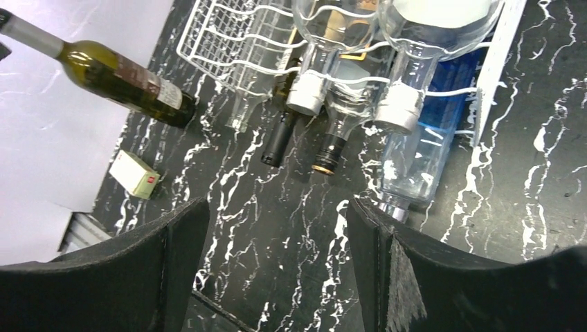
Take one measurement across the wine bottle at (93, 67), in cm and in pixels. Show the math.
Physical size ≈ 7.0 cm
Opposite edges: (83, 88), (105, 45)
Apparent size = √((105 - 83)² + (88 - 45)²) = 48 px
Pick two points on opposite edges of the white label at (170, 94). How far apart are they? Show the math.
Physical size ≈ 4.0 cm
Opposite edges: (160, 89), (181, 100)
Apparent size = √((181 - 160)² + (100 - 89)²) = 24 px
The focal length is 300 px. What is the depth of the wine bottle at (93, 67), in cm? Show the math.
Distance = focal length × physical size / apparent size = 300 × 7.0 / 48 = 43.8 cm
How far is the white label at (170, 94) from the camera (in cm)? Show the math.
Distance = focal length × physical size / apparent size = 300 × 4.0 / 24 = 50.0 cm
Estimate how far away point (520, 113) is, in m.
0.328
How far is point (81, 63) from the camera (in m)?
0.420
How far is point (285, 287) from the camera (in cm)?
41.2
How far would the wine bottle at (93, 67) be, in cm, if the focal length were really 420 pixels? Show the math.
Distance = focal length × physical size / apparent size = 420 × 7.0 / 48 = 61.2 cm
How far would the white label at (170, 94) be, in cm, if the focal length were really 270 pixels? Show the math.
Distance = focal length × physical size / apparent size = 270 × 4.0 / 24 = 45.0 cm
